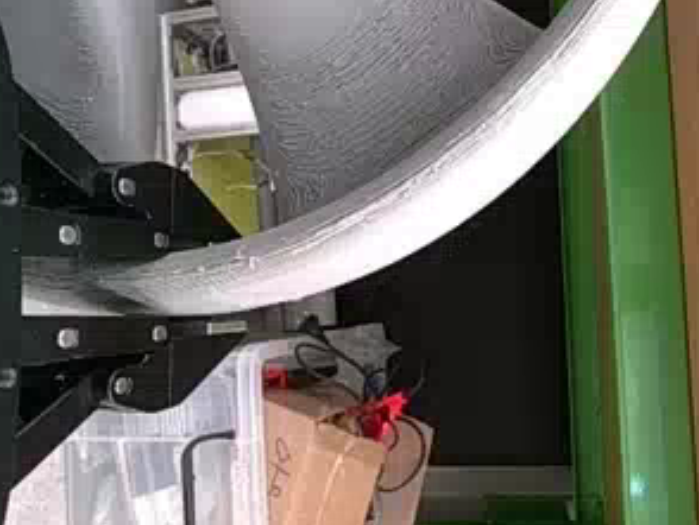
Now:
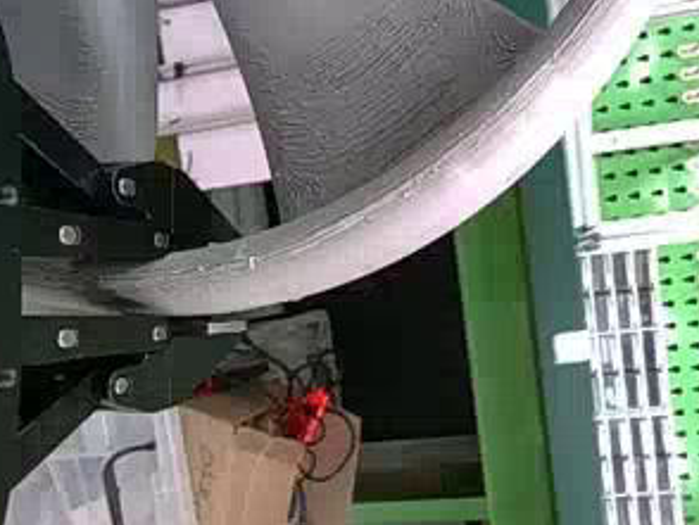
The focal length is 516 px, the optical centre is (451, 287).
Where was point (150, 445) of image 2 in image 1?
[231, 433]
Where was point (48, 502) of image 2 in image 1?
[108, 490]
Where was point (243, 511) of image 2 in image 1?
[317, 513]
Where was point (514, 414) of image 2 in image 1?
[662, 412]
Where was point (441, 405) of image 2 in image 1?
[489, 431]
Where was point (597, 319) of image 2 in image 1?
hidden
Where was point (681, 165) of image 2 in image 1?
out of view
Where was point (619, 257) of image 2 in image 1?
hidden
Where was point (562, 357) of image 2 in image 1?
out of view
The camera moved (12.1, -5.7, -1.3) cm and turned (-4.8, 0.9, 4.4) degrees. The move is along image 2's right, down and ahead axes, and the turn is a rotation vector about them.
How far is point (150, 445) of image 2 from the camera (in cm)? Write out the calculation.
Same point in image 1: (231, 433)
Lens distortion: small
Without the rotation = (231, 433) rotated by (4.8, -0.9, -4.4) degrees = (236, 404)
Disparity in x = 236 - 150 = 86 px
Pixels from centre = 236 - 451 = -215 px
Depth = (focal length × move right - pixels from centre × move ahead) / disparity = (516 × 12.1 - (-215) × (-1.3)) / 86 = (6243.6 - 279.5) / 86 = 5964.1 / 86 = 69.4 cm
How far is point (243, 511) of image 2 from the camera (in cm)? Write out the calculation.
Same point in image 1: (317, 513)
Lens distortion: small
Without the rotation = (317, 513) rotated by (4.8, -0.9, -4.4) degrees = (329, 473)
Disparity in x = 329 - 243 = 86 px
Pixels from centre = 329 - 451 = -122 px
Depth = (focal length × move right - pixels from centre × move ahead) / disparity = (516 × 12.1 - (-122) × (-1.3)) / 86 = (6243.6 - 158.6) / 86 = 6085 / 86 = 70.8 cm
